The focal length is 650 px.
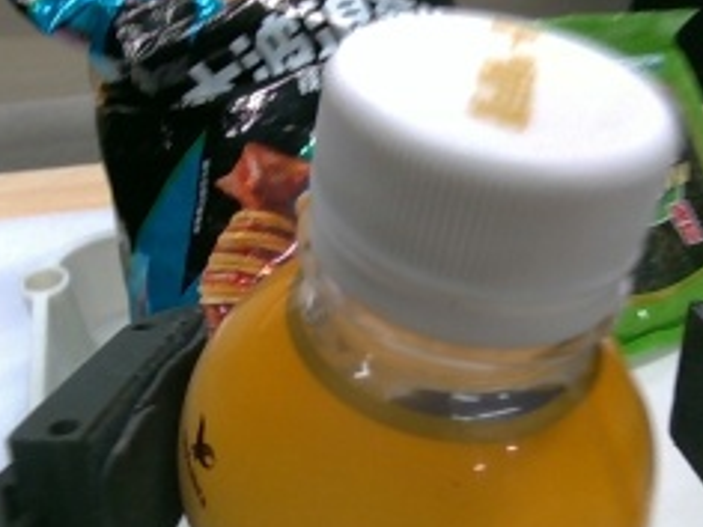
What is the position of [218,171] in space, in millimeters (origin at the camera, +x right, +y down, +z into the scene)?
(-38, -27, 191)

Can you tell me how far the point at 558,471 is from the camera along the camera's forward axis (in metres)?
0.07

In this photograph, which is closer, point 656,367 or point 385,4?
point 385,4

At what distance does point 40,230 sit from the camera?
0.31m

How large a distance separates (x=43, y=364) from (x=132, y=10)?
11.3 cm

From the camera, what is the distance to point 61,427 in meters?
0.07

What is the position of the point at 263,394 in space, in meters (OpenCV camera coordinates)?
(-0.009, 0.014, 0.070)

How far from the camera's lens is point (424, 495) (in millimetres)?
64

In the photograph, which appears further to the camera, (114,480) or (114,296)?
(114,296)

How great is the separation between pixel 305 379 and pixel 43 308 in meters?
0.18

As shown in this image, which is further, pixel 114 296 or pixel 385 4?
pixel 114 296

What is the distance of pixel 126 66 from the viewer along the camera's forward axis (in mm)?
211

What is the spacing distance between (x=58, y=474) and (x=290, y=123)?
14.0cm

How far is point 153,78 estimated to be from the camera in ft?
0.68

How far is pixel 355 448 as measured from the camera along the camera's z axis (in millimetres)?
65

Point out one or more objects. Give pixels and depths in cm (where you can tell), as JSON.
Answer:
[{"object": "bottle", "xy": [421, 480], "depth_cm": 6.4}, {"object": "white cap", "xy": [495, 168]}]

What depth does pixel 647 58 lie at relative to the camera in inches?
12.26
